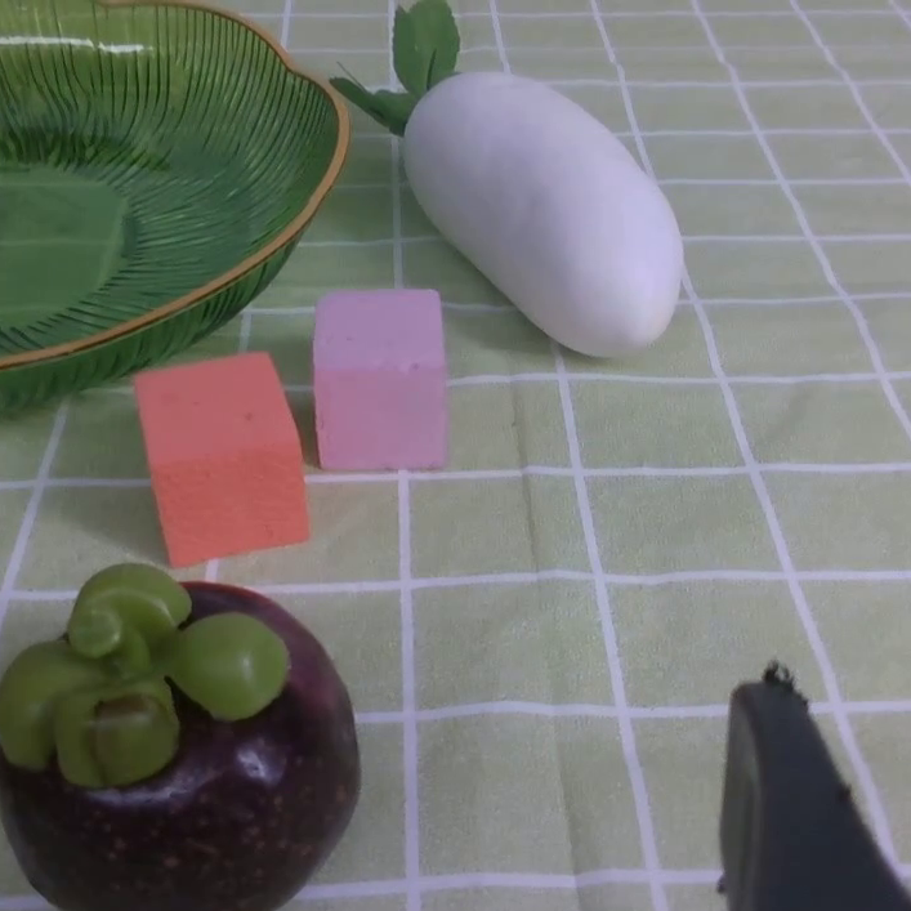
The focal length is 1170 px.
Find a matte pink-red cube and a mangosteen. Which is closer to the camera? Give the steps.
Matte pink-red cube: pixel (382, 349), depth ≈ 29.5 cm
Mangosteen: pixel (175, 717), depth ≈ 19.2 cm
Compare the depths: 19.2 < 29.5
Closer to the camera: mangosteen
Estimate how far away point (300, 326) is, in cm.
36.3
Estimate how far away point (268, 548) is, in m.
0.29
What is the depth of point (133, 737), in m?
0.19
